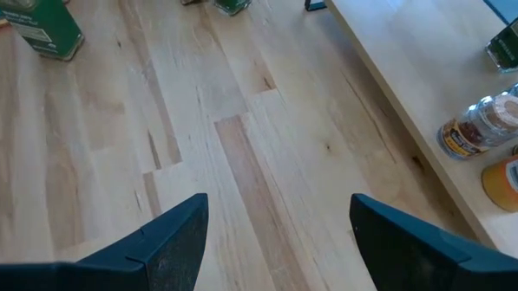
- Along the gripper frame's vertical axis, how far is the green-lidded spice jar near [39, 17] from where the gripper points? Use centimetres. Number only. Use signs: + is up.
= 8.8
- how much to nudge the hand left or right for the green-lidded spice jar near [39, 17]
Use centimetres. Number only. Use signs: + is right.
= -22.3
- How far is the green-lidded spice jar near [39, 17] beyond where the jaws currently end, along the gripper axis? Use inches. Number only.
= 8.2
